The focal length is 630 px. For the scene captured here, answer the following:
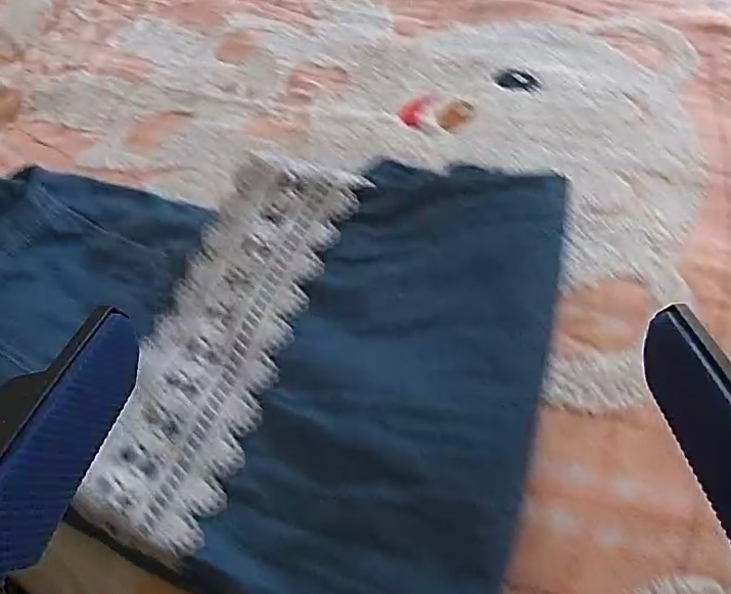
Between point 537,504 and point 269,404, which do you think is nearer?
point 537,504

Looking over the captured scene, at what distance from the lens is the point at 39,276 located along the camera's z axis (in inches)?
12.02

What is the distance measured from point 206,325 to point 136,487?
0.084m

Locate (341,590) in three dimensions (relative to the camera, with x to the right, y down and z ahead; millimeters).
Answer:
(-9, 107, 210)

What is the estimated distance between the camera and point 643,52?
425mm

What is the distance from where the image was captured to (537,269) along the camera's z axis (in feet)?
0.881

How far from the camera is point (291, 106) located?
43.9 cm

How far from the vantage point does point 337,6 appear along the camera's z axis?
53.5 centimetres

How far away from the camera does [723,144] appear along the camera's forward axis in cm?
34.6

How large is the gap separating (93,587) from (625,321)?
0.863 feet

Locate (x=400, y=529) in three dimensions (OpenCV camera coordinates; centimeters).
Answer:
(1.2, 8.6, 22.0)

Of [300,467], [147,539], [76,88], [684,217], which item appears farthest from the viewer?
[76,88]

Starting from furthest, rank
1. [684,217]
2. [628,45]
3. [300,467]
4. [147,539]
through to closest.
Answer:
[628,45] → [684,217] → [300,467] → [147,539]

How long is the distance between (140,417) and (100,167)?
0.238 m

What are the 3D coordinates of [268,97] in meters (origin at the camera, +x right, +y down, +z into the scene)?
(-0.074, -0.147, 0.451)

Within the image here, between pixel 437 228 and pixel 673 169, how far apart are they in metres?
0.162

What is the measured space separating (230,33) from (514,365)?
0.425 m

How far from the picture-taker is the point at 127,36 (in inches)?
21.63

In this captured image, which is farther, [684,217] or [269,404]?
[684,217]

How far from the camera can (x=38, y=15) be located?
539 millimetres

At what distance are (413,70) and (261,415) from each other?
304 mm

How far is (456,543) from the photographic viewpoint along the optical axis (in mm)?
212

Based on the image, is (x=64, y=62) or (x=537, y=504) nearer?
(x=537, y=504)
